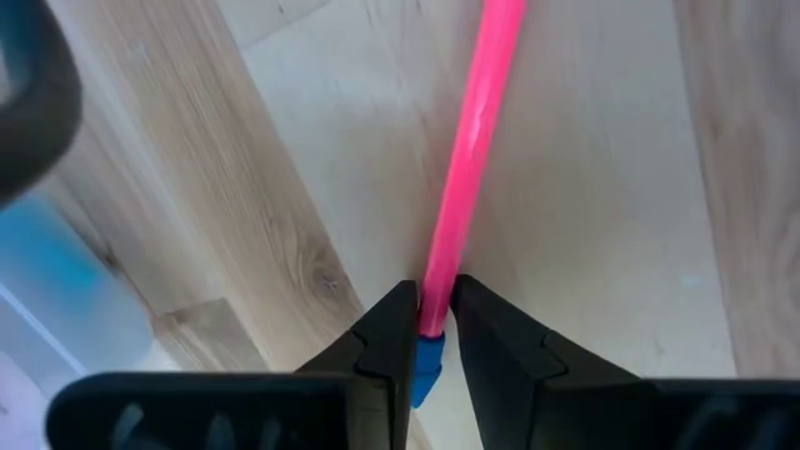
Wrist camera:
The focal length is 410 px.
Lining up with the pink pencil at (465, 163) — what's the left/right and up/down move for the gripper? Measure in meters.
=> right 0.002m, up 0.041m
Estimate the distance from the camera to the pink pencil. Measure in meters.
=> 0.077m
